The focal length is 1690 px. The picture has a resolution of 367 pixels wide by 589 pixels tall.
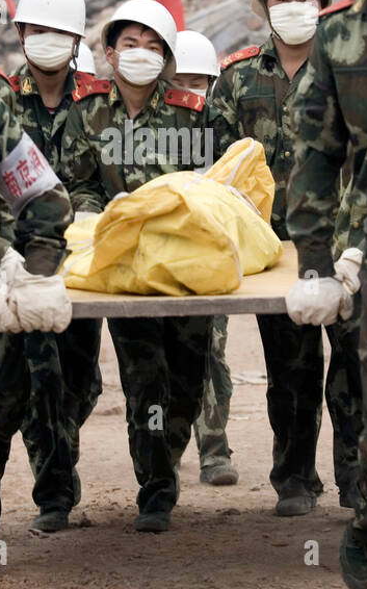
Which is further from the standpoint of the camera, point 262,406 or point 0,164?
point 262,406

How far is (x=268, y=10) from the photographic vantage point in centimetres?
654

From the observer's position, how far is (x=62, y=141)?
6.41 m

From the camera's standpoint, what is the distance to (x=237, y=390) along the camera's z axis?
11.2 metres

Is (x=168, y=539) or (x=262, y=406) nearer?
(x=168, y=539)

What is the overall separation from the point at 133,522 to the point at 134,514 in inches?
9.5

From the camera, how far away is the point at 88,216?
6321mm

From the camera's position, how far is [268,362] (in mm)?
6473

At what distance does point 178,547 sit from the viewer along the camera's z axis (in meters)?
6.22

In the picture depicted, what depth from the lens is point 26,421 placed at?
6.49 m

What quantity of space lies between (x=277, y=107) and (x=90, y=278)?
52.3 inches

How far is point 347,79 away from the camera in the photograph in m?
4.84

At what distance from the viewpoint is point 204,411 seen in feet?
26.2

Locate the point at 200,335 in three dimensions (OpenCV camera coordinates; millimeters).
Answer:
(61, 150, 6243)

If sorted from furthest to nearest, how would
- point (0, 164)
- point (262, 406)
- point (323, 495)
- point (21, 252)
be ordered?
point (262, 406) → point (323, 495) → point (21, 252) → point (0, 164)

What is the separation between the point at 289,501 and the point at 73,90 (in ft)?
5.95

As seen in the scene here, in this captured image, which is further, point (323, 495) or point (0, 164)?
point (323, 495)

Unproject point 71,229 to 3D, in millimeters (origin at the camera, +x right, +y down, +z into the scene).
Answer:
(-403, -233, 6069)

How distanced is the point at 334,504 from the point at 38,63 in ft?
6.95

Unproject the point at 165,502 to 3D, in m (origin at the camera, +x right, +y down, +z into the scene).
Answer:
(-0.07, 0.79, 6.54)

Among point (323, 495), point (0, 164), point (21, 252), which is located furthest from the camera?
point (323, 495)

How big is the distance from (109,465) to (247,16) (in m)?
18.4

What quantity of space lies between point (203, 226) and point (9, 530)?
1.95 meters
